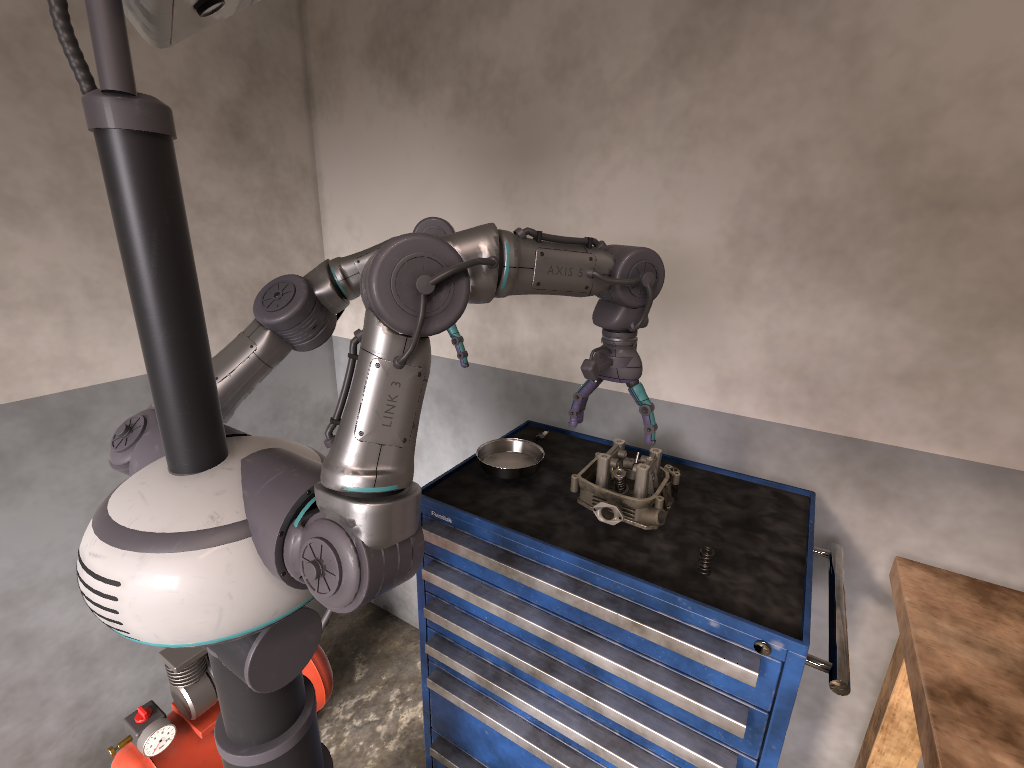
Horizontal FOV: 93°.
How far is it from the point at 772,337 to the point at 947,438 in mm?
334

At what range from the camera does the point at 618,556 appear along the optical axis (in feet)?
2.623

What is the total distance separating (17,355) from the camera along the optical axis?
1014 mm

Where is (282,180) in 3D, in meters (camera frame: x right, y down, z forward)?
(-0.677, -0.601, 1.430)

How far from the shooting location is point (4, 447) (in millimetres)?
1022

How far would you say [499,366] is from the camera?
4.386 ft

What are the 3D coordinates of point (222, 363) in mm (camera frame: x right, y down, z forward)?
(-378, -27, 633)

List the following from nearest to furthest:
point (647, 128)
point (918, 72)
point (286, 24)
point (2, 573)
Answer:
point (918, 72)
point (647, 128)
point (2, 573)
point (286, 24)

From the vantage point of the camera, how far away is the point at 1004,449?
82.3 cm

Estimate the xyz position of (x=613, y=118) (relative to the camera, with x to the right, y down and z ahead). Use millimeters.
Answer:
(213, -557, 1017)

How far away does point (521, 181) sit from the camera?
116.3 centimetres

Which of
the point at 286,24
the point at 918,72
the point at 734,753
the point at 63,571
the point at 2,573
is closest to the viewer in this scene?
the point at 734,753

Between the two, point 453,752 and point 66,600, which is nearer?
point 453,752

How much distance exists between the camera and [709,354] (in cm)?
103.6

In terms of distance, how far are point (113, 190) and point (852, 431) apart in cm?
114.2

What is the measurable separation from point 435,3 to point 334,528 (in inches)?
50.56

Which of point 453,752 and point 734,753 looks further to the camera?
point 453,752

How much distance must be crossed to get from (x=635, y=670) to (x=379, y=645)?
4.414 feet

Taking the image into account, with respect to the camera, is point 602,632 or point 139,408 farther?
point 139,408

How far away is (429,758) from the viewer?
3.851ft

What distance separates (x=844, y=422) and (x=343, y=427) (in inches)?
37.29

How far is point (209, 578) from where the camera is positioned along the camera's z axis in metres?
0.413

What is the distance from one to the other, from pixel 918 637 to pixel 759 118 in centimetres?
90.7
